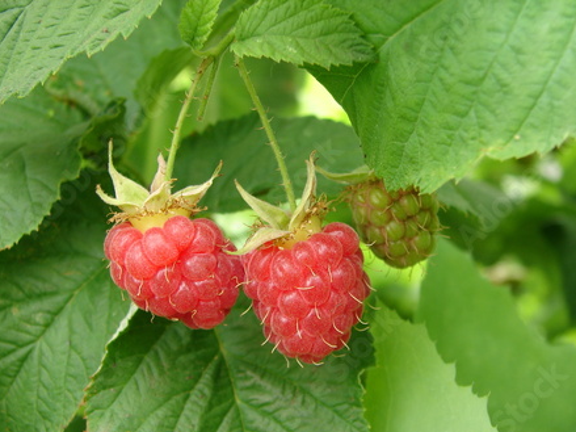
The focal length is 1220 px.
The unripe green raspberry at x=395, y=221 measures 17 millimetres across.
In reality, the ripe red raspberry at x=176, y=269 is 21 millimetres wide.
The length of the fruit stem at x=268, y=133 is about 24 millimetres.
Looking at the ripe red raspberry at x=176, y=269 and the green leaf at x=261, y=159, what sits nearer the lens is the ripe red raspberry.
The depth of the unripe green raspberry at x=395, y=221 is 194 millimetres.
